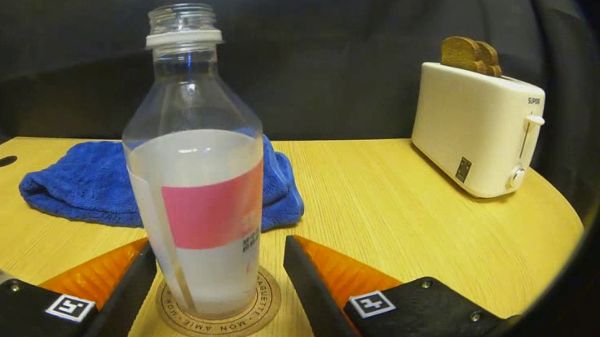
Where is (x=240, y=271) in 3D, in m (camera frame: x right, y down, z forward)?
(-0.025, 0.058, 0.117)

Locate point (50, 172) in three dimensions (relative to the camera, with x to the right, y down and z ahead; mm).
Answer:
(-301, 19, 215)

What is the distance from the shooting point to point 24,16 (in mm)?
200

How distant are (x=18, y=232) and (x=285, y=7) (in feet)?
1.606

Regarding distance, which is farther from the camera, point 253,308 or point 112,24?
point 112,24

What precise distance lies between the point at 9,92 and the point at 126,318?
61.4cm

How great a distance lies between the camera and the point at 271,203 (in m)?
0.236

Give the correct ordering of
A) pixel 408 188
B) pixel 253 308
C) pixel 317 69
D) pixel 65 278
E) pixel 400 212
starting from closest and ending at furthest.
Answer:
pixel 65 278
pixel 253 308
pixel 400 212
pixel 408 188
pixel 317 69

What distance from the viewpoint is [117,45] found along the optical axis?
11.66 inches

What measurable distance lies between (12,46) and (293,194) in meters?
0.635

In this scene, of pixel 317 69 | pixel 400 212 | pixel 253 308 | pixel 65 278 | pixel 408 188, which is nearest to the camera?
pixel 65 278

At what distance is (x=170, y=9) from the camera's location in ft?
0.223

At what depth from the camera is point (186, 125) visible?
0.077 m

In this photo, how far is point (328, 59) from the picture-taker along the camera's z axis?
1.224 ft

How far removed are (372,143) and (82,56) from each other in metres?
0.534

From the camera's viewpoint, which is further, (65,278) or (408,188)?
(408,188)

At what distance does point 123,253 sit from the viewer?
10.8 cm

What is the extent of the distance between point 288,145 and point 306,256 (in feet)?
1.014

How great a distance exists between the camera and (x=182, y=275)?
10.5cm

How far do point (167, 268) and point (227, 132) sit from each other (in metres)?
0.081

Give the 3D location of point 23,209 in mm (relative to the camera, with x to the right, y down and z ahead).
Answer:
(-323, 79, 182)

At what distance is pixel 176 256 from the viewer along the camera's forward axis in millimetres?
97

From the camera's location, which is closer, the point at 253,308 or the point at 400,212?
the point at 253,308
